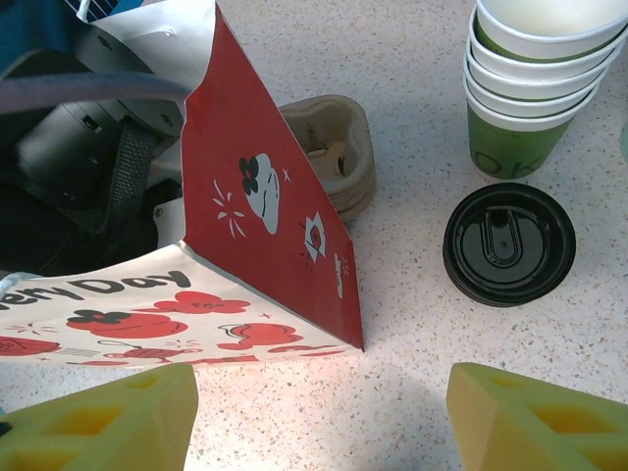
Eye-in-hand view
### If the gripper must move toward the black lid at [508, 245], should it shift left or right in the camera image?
Right

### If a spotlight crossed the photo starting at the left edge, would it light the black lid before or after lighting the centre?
After

